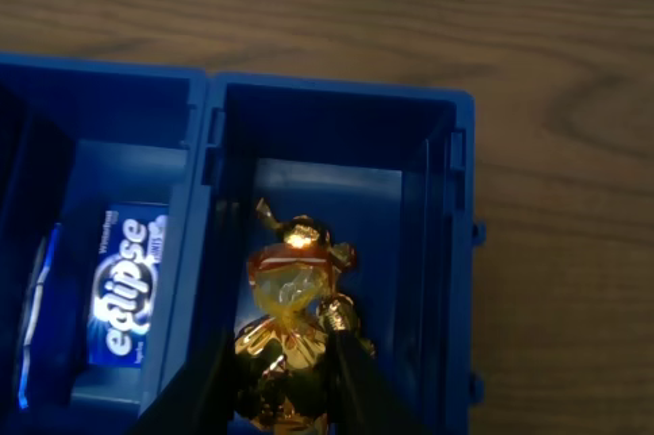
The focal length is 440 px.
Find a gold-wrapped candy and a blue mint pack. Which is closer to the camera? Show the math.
Gold-wrapped candy: pixel (279, 362), depth ≈ 8.4 cm
Blue mint pack: pixel (134, 224), depth ≈ 21.0 cm
Compare the depths: 8.4 < 21.0
Closer: gold-wrapped candy
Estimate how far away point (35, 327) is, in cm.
18.7
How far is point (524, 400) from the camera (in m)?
0.215
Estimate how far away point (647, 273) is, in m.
0.229
